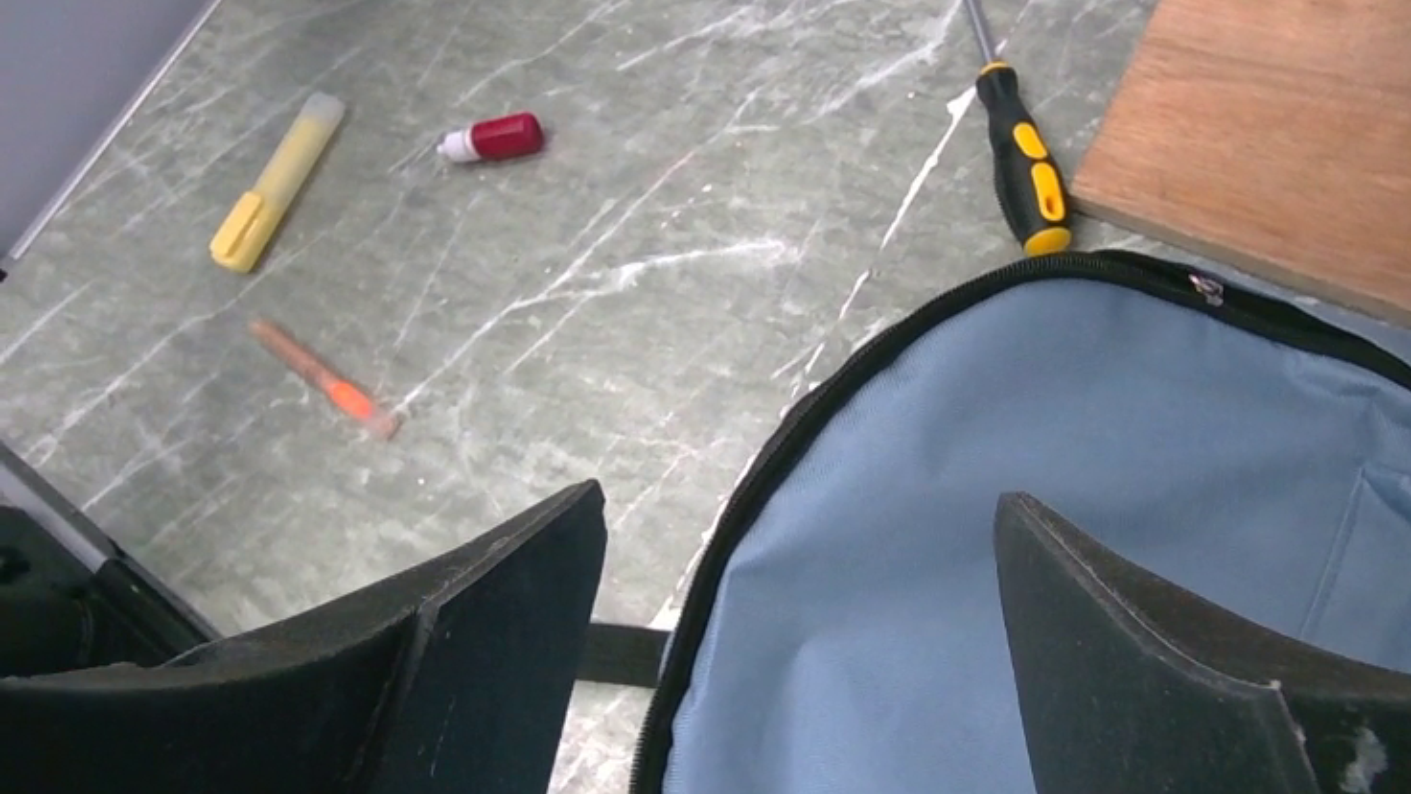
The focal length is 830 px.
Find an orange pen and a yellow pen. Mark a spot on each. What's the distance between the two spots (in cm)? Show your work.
Orange pen: pixel (353, 401), depth ~ 43.8 cm
Yellow pen: pixel (246, 233), depth ~ 47.6 cm
Gap in the image plane ~ 13.0 cm
Depth gap = 47.6 - 43.8 = 3.8 cm
Straight-line distance = sqrt(gap in the image plane**2 + depth gap**2) = sqrt(13.0**2 + 3.8**2) = 13.5 cm
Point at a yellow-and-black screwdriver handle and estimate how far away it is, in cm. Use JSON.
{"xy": [1030, 190], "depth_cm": 36.7}
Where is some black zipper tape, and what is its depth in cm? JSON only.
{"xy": [1262, 315], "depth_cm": 28.5}
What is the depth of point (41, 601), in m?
0.405
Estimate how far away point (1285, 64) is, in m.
0.376
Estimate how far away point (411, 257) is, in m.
0.463
